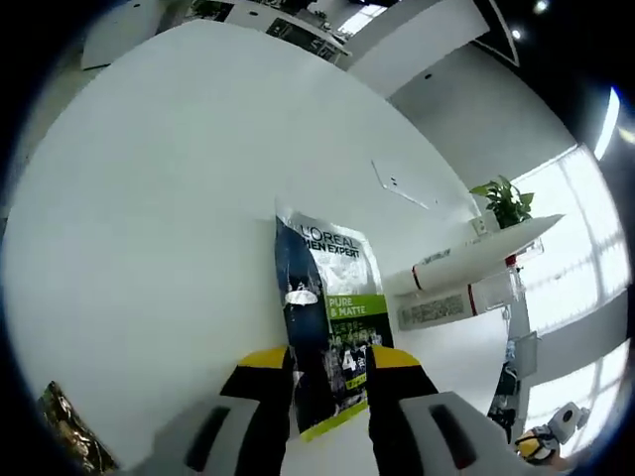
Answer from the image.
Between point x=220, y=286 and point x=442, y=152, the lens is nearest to point x=220, y=286.
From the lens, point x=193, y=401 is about 0.08 meters away.
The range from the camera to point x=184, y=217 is 0.11 meters.
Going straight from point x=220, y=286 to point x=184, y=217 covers 0.05 meters.
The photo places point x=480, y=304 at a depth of 0.13 meters.
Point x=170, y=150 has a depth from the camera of 0.12 meters.
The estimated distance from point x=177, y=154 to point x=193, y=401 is 0.17 meters.
